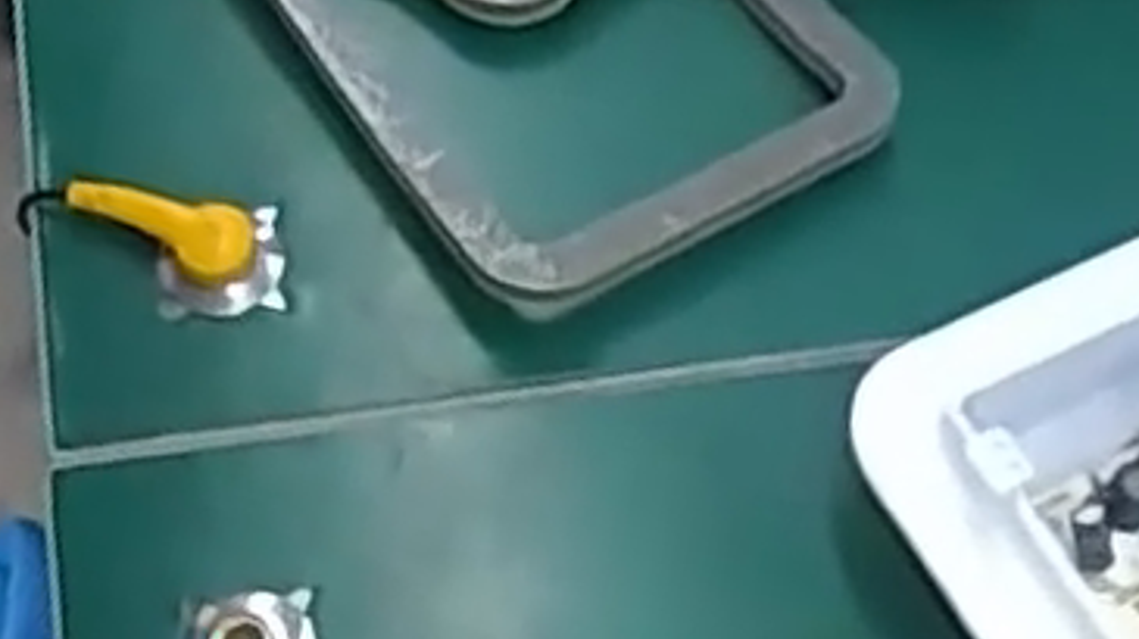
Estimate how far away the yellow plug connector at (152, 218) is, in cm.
39.2
